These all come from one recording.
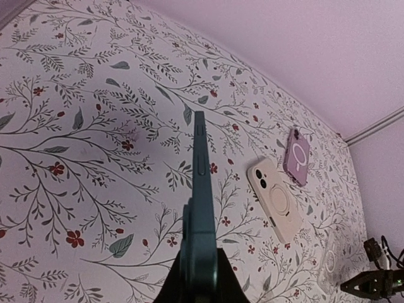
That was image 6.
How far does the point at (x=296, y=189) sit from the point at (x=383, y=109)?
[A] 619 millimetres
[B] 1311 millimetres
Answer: A
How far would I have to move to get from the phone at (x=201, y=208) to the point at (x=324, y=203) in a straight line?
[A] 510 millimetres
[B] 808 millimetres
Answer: A
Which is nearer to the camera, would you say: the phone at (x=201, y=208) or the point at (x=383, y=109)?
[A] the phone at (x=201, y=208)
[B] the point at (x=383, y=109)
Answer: A
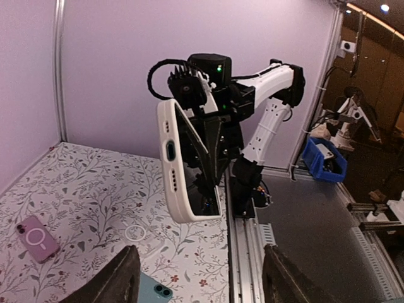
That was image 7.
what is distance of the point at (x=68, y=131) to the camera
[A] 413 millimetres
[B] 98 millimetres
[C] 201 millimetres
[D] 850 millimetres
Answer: D
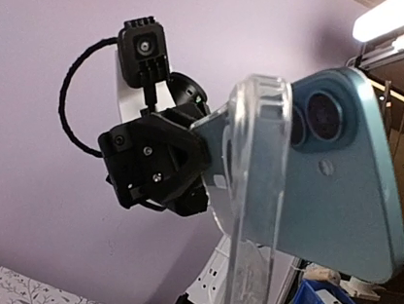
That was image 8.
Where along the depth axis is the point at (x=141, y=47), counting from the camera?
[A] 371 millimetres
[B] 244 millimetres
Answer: B
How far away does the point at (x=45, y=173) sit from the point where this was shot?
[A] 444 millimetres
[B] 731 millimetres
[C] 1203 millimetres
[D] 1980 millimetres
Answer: B
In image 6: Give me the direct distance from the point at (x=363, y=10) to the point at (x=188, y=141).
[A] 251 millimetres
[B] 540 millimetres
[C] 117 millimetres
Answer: B
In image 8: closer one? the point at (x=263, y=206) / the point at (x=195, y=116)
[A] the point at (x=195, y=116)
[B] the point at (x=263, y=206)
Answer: B
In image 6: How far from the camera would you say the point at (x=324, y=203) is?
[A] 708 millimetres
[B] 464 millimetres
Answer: B
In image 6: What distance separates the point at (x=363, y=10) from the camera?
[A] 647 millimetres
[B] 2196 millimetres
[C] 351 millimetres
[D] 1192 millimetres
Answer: C
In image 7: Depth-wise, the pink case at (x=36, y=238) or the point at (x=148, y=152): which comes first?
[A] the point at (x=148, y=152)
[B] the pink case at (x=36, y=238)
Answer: B
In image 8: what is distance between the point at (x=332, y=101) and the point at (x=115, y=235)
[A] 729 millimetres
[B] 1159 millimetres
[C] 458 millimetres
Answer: A
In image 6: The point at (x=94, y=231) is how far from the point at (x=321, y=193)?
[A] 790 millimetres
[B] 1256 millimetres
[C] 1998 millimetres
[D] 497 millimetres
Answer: D
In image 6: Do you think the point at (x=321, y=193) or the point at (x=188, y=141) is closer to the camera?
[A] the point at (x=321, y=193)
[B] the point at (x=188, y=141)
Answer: B
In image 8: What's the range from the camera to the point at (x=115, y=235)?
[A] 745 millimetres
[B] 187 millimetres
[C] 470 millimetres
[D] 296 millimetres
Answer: A
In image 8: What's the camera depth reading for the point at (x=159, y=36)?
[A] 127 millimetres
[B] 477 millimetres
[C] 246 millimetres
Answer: C
